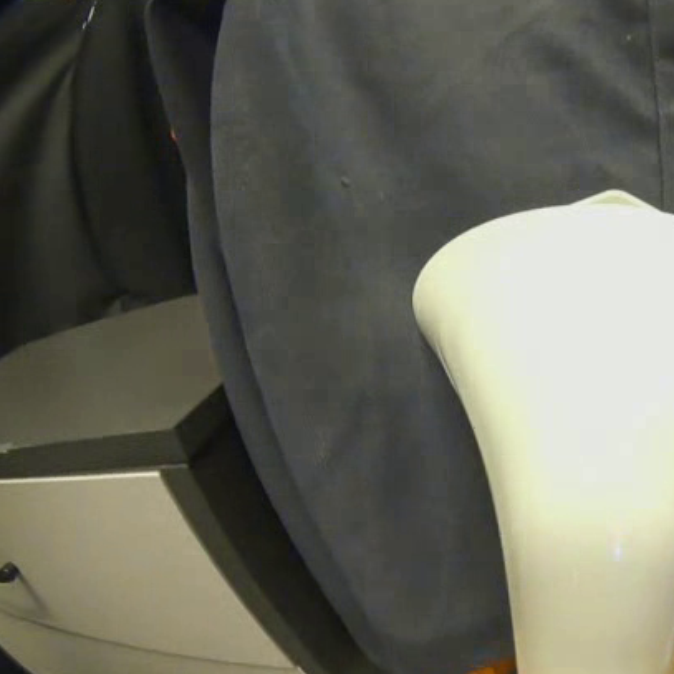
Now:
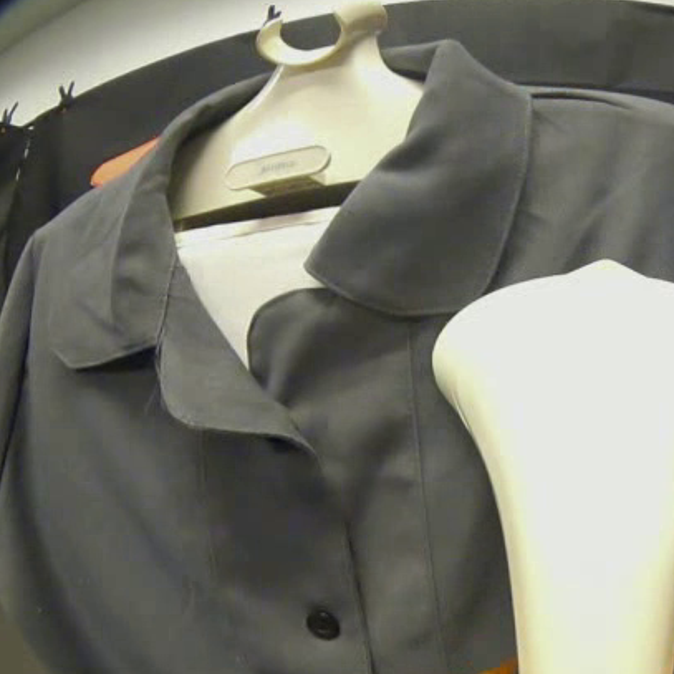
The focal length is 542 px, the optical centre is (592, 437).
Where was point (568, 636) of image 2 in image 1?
moved
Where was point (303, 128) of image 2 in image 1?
out of view
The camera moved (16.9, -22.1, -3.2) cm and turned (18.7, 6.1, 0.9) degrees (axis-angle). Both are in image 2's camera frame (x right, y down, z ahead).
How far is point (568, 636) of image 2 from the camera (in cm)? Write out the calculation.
In image 1: it moved, so can't triangulate
Depth by eye ~ 11.3 cm
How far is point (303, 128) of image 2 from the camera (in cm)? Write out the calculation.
In image 1: out of view, so can't triangulate
Depth by eye ~ 18.5 cm
